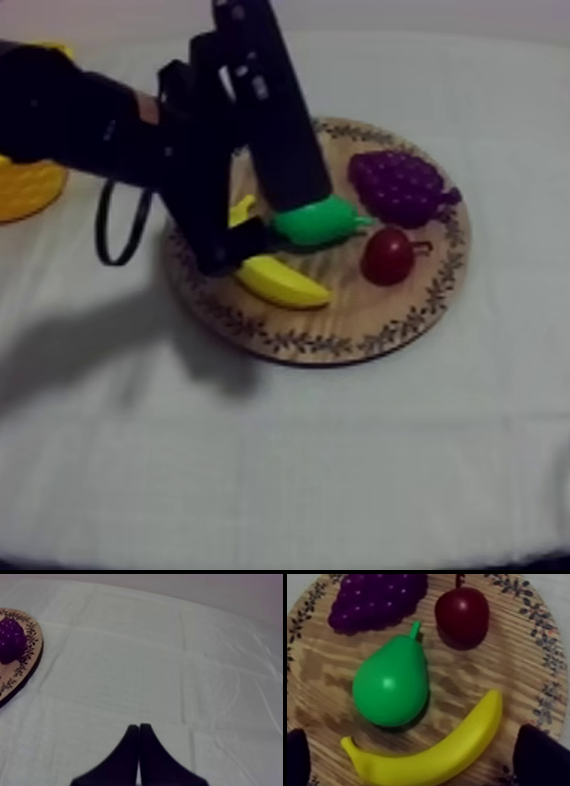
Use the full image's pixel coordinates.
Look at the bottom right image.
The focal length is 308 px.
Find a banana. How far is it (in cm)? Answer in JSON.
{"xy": [433, 753], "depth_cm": 24.9}
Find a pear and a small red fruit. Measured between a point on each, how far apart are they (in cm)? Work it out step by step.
Pear: pixel (391, 682), depth: about 24.8 cm
Small red fruit: pixel (461, 613), depth: about 25.9 cm
Offset across the image: about 8.5 cm
Depth offset = 25.9 - 24.8 = 1.1 cm
Total distance = sqrt(offset across the image^2 + depth offset^2) = sqrt(8.5^2 + 1.1^2) = 8.6 cm
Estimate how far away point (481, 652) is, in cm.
29.2
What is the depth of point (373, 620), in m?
0.307
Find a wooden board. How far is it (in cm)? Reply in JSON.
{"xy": [312, 682], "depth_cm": 33.4}
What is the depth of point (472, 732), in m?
0.246
